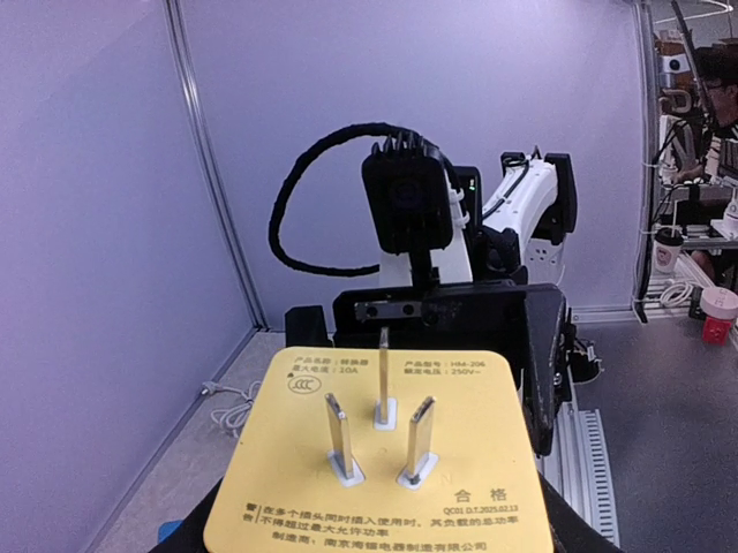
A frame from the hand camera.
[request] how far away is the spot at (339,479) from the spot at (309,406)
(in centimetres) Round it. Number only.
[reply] 2
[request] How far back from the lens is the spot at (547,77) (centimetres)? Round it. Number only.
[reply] 68
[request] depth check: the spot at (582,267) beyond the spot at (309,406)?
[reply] Yes
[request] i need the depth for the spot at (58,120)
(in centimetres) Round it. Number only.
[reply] 54
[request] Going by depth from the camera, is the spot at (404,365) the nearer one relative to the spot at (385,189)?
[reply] Yes
